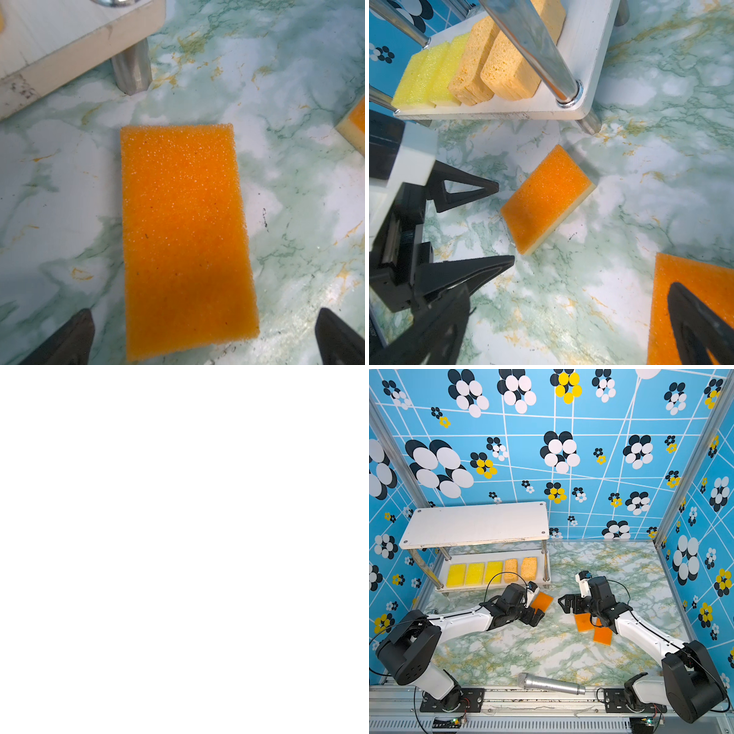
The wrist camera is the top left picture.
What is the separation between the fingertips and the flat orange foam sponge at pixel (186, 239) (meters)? 0.043
